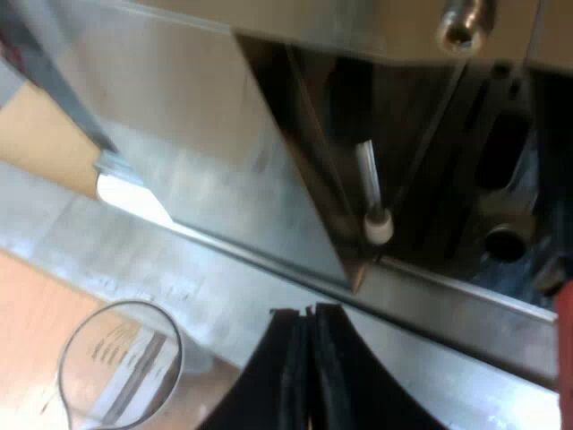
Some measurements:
Operator: Next: the steam wand at (372,193) or the table at (36,305), which is closer to the camera?
Robot: The steam wand
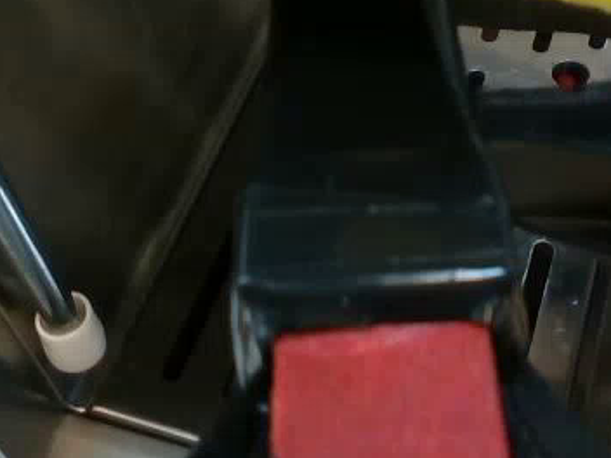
Operator: Next: the steam wand at (9,215) or the surface at (448,436), which is closer to the camera?
Robot: The surface at (448,436)
